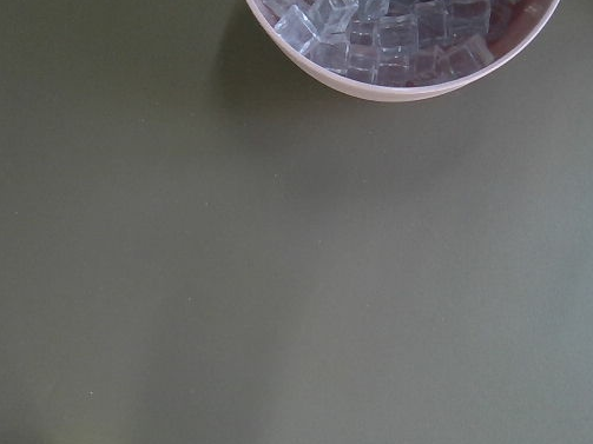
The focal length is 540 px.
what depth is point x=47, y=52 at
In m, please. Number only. 0.418
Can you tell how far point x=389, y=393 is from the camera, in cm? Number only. 37.6
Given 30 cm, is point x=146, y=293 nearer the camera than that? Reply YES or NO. NO.
